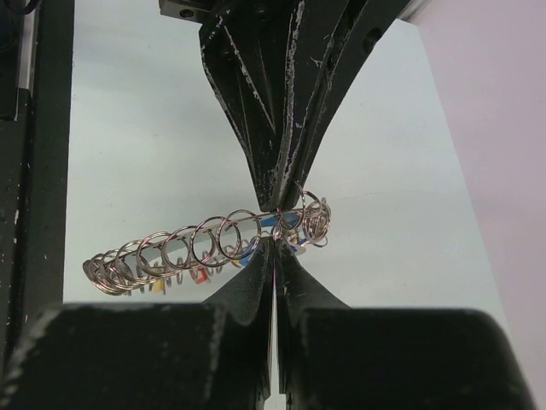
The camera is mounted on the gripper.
Q: Tell me if the point at <384, 15> is nearer to the camera than 8 cm.
A: No.
Q: the depth at the point at <61, 138>? Roughly is fine. Tell me briefly.
A: The point at <61, 138> sits about 38 cm away.
Q: Is the point at <455, 80> set back farther from the camera than the point at <193, 117>?
A: Yes.
Q: Work out how far the point at <509, 321> is from the camera's viewpoint. Roughly is fine. Tell me briefly.
A: 61 cm from the camera.
Q: Which is nearer to us in this shot, the point at <314, 253> or the point at <292, 107>? Tell me briefly.
A: The point at <292, 107> sits closer.
